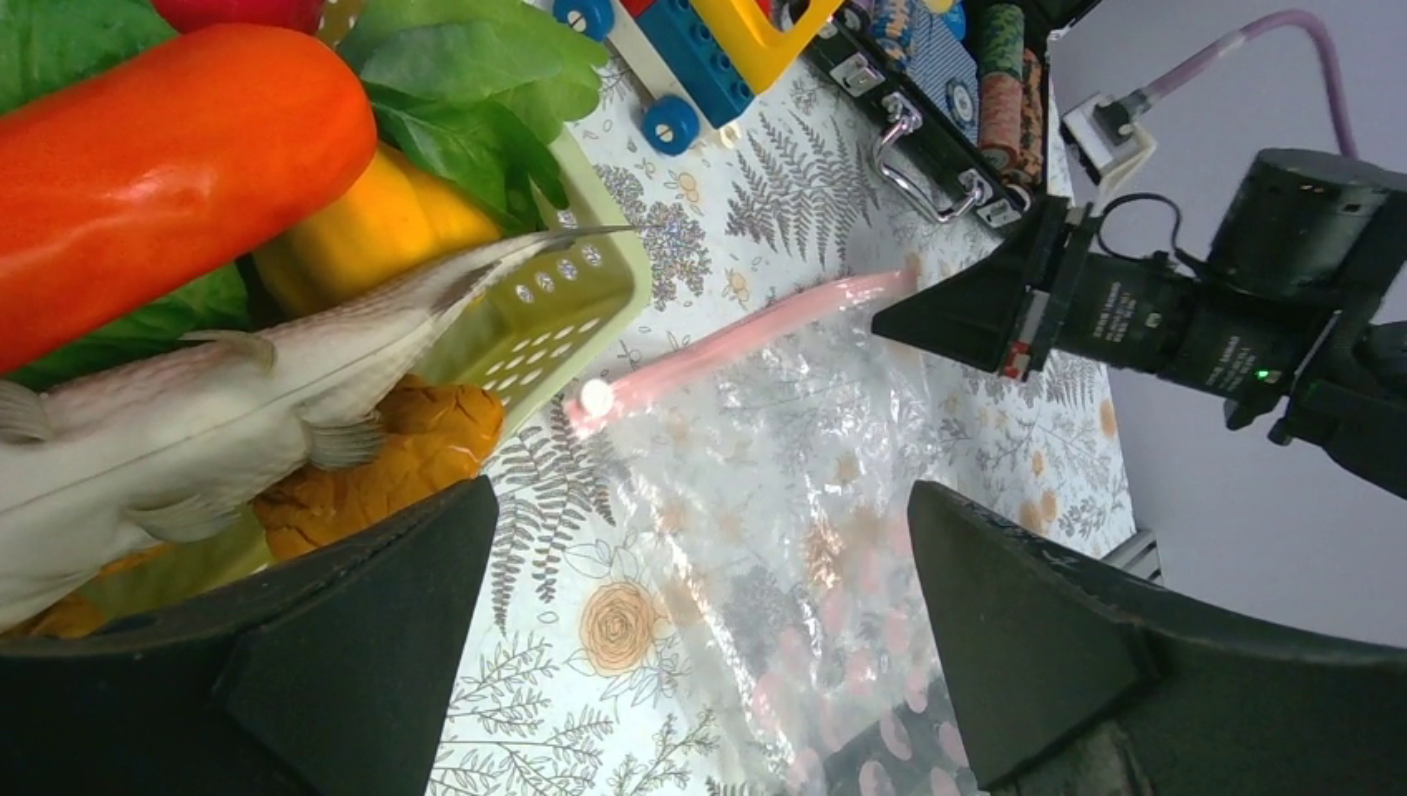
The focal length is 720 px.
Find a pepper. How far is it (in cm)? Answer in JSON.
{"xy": [402, 219], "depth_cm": 20.1}
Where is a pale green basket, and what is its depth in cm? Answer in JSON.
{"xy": [535, 305], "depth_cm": 28.3}
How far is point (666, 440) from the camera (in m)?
0.350
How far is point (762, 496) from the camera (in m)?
0.388
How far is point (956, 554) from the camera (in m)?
0.120
